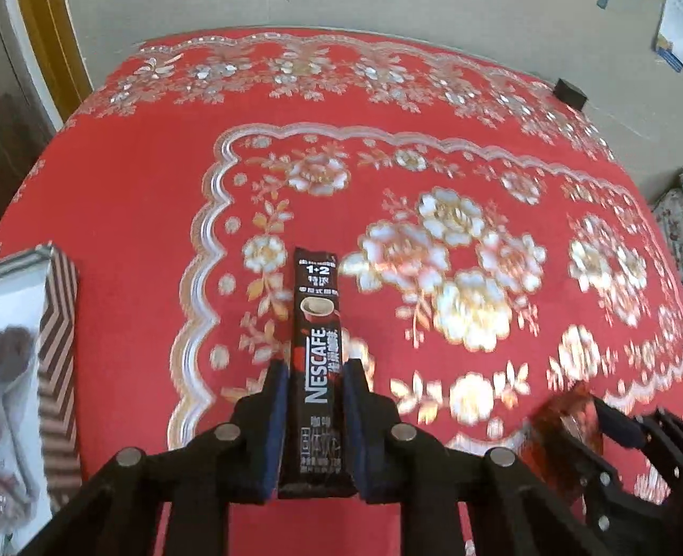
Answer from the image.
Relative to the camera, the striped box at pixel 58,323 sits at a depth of thirteen centimetres.
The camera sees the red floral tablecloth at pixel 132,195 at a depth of twenty-one centimetres.
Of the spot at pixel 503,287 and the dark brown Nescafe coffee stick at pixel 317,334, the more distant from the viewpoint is the spot at pixel 503,287.
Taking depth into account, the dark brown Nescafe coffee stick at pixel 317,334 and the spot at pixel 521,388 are fourteen centimetres apart.
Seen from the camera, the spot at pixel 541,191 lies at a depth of twenty-eight centimetres.
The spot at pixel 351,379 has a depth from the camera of eleven centimetres.
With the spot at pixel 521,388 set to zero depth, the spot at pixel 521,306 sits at three centimetres.
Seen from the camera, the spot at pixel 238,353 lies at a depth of seventeen centimetres.
